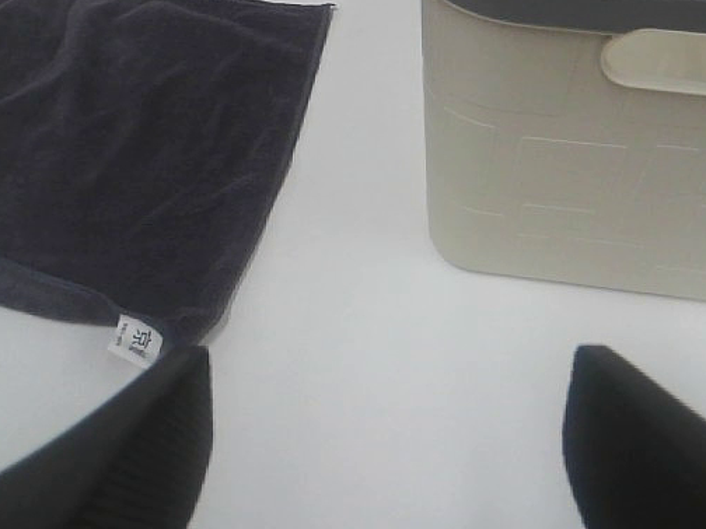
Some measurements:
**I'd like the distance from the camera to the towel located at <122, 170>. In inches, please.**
18.2 inches

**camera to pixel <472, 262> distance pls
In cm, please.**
39.6 centimeters

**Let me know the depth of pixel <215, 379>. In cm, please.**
37.6 centimeters

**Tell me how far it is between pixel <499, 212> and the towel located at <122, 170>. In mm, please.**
252 millimeters

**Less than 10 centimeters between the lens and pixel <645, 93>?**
no

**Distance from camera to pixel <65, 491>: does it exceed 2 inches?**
yes

